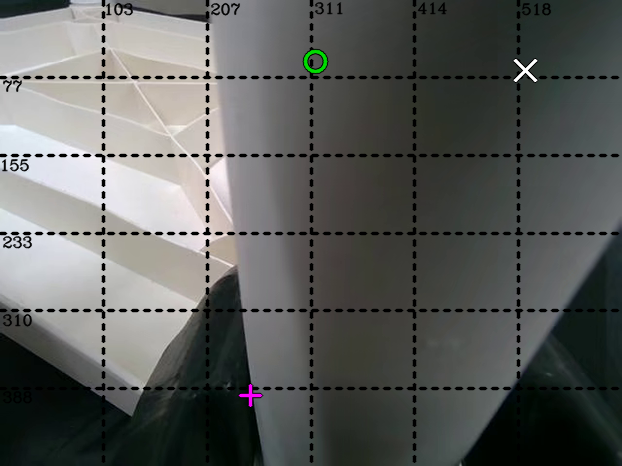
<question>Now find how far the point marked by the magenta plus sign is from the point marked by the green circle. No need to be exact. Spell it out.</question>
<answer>five centimetres</answer>
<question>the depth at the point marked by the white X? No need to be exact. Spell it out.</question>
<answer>four centimetres</answer>
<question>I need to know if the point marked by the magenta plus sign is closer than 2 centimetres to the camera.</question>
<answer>nope</answer>
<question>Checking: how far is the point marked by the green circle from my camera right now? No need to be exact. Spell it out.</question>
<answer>five centimetres</answer>
